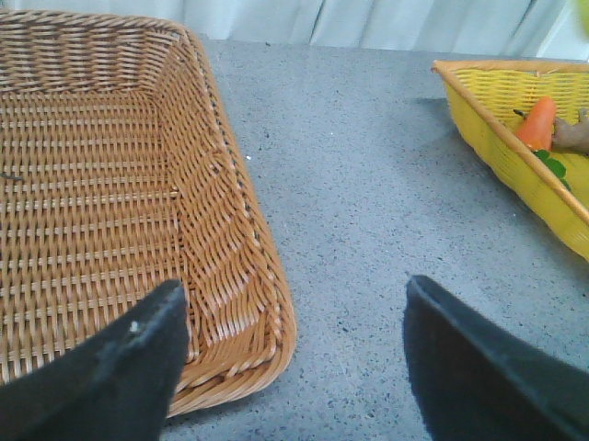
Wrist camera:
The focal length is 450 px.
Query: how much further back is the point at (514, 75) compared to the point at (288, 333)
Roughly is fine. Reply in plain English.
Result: The point at (514, 75) is 31 centimeters farther back.
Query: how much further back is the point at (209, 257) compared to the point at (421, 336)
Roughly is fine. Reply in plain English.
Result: The point at (209, 257) is 18 centimeters farther back.
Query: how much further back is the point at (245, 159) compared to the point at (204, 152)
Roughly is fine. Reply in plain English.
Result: The point at (245, 159) is 8 centimeters farther back.
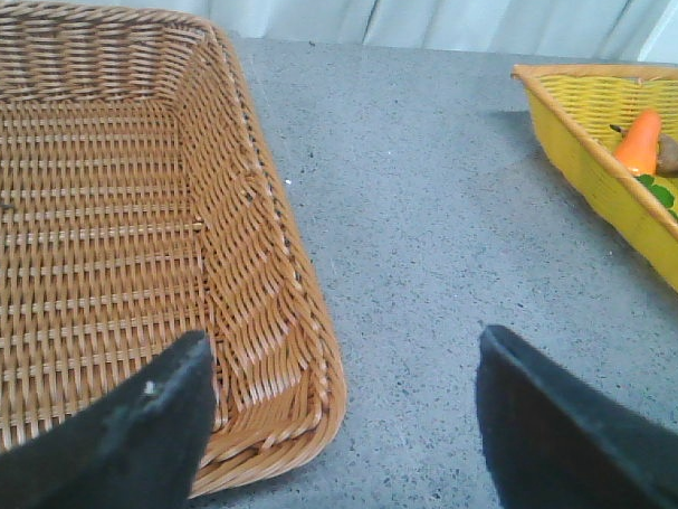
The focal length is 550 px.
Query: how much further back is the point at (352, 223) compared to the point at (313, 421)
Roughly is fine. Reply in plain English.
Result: The point at (352, 223) is 18 centimeters farther back.
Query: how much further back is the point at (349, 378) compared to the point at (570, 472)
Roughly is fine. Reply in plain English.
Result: The point at (349, 378) is 23 centimeters farther back.
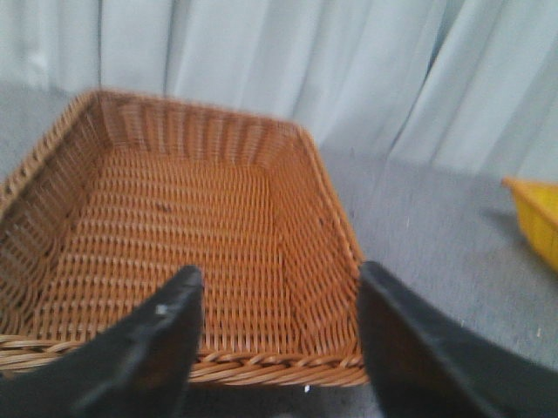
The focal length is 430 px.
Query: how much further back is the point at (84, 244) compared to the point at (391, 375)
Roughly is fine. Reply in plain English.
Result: The point at (84, 244) is 23 centimeters farther back.
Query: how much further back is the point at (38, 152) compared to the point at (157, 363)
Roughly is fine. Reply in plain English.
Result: The point at (38, 152) is 23 centimeters farther back.
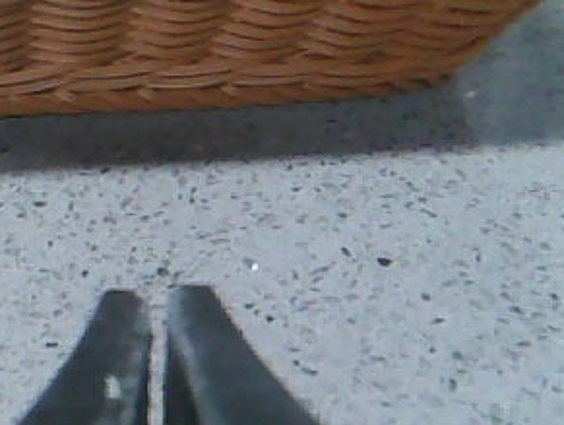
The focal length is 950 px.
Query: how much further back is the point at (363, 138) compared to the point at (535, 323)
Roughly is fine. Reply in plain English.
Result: The point at (363, 138) is 4 centimeters farther back.
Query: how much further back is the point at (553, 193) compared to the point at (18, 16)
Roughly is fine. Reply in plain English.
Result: The point at (553, 193) is 3 centimeters farther back.
